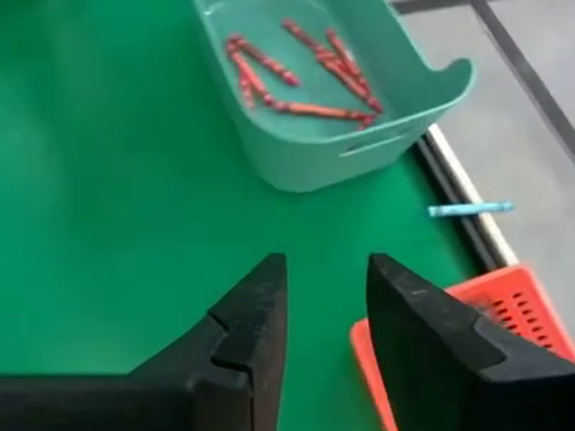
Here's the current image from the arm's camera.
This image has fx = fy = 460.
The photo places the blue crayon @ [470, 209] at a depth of 40.7 cm.
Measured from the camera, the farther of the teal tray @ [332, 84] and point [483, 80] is point [483, 80].
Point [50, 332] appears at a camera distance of 34.7 cm.
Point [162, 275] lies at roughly 37.4 cm from the camera.
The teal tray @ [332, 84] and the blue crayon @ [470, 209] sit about 18.3 cm from each other.
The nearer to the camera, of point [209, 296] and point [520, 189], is point [209, 296].
